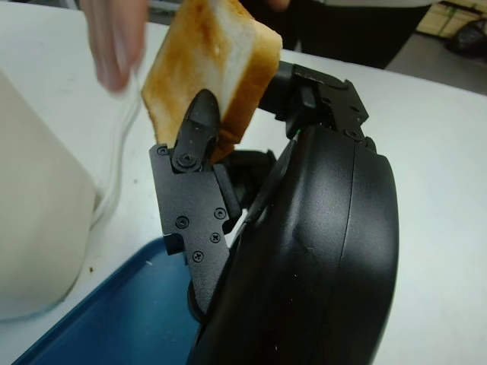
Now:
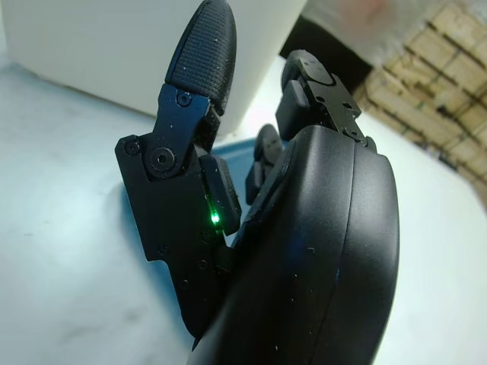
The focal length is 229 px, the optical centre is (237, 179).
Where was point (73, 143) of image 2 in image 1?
out of view
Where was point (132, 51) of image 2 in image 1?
out of view
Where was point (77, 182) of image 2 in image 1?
out of view
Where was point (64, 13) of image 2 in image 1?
out of view
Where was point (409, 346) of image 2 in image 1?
out of view
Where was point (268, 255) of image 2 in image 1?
on the gripper
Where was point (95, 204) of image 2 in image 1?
out of view
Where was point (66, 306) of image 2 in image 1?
out of view
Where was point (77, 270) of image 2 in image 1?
out of view
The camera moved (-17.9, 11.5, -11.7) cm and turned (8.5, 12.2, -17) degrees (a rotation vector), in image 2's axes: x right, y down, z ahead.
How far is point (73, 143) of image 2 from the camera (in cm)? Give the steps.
Same point in image 1: out of view, so can't triangulate
Estimated depth ~ 18.9 cm
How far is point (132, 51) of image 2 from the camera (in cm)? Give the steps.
Same point in image 1: out of view, so can't triangulate
Estimated depth ~ 19.0 cm
